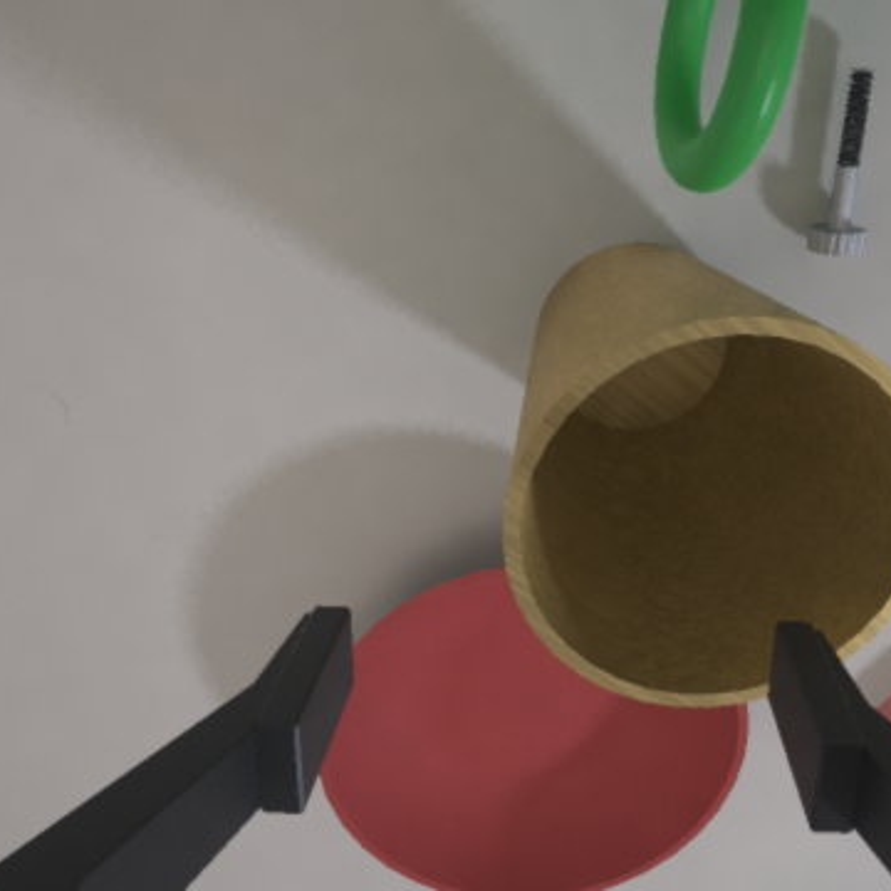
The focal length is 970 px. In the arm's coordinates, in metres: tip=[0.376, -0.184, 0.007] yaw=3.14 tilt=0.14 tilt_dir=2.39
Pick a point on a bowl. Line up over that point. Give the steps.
Bowl: at (513, 756)
Going straight down, the gripper lands at: (542, 513)
Error right in the picture ≈ -0.003 m
Error up in the picture ≈ -0.127 m
Picture right, in the arm's axes = (cos(yaw), sin(yaw)) = (cos(3.14), sin(3.14)) = (-1.000, 0.002)
Picture up, in the arm's axes = (-sin(yaw), cos(yaw)) = (-0.002, -1.000)
Move = error right × picture right + error up × picture up = -0.003 × (-1.000, 0.002) + (-0.127) × (-0.002, -1.000) = (0.003, 0.127) m
Goal = tip + move = (0.376, -0.184) + (0.003, 0.127) = (0.379, -0.057) m
Distance to move = √(0.003² + 0.127²) = 0.127 m
Lined up before the move (within 0.02 m)? 0.127 ≥ 0.02, so no
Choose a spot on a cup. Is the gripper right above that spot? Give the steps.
Cup: at (706, 481)
Going straight down, the gripper lands at: (542, 513)
Error right in the picture ≈ 0.043 m
Error up in the picture ≈ -0.012 m, ignoring height (the point only appears above the landing spot because of the viewpoint)
Picture right, in the arm's axes = (cos(yaw), sin(yaw)) = (cos(3.14), sin(3.14)) = (-1.000, 0.002)
Picture up, in the arm's axes = (-sin(yaw), cos(yaw)) = (-0.002, -1.000)
Move = error right × picture right + error up × picture up = 0.043 × (-1.000, 0.002) + (-0.012) × (-0.002, -1.000) = (-0.043, 0.012) m
Goal = tip + move = (0.376, -0.184) + (-0.043, 0.012) = (0.333, -0.172) m
Distance to move = √((-0.043)² + 0.012²) = 0.045 m
Lined up (within 0.02 m)? 0.045 ≥ 0.02, so no
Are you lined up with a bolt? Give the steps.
Bolt: at (845, 179)
Going straight down, the gripper lands at: (542, 513)
Error right in the picture ≈ 0.077 m
Error up in the picture ≈ 0.057 m
Picture right, in the arm's axes = (cos(yaw), sin(yaw)) = (cos(3.14), sin(3.14)) = (-1.000, 0.002)
Picture up, in the arm's axes = (-sin(yaw), cos(yaw)) = (-0.002, -1.000)
Move = error right × picture right + error up × picture up = 0.077 × (-1.000, 0.002) + 0.057 × (-0.002, -1.000) = (-0.077, -0.057) m
Goal = tip + move = (0.376, -0.184) + (-0.077, -0.057) = (0.299, -0.241) m
Distance to move = √((-0.077)² + (-0.057)²) = 0.096 m
Lined up (within 0.02 m)? 0.096 ≥ 0.02, so no
